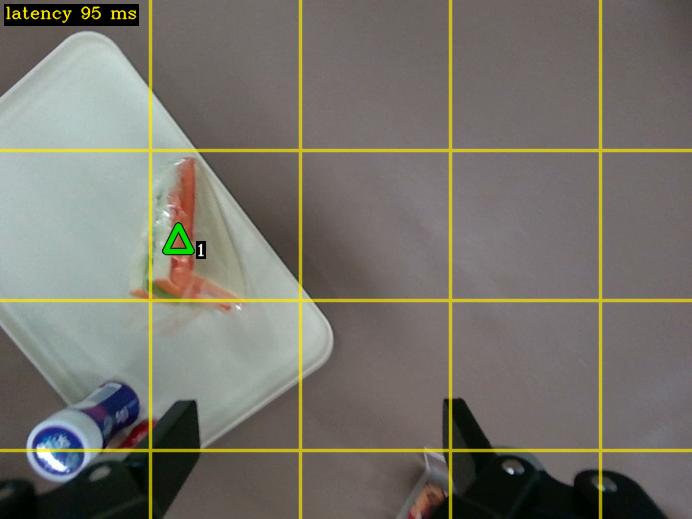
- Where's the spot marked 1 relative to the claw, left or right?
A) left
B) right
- A
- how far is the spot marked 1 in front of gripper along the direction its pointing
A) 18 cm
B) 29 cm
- A
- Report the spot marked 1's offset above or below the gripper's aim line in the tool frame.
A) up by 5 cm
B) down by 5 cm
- A
